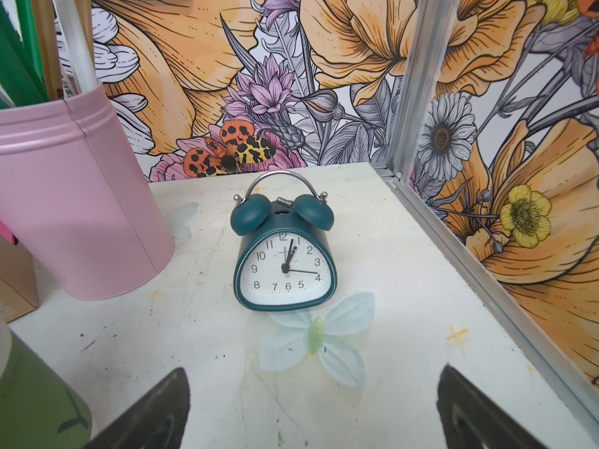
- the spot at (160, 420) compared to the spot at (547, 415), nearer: The spot at (160, 420)
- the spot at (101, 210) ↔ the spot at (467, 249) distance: 431 millimetres
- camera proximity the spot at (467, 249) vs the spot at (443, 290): The spot at (443, 290)
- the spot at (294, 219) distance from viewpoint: 195 millimetres
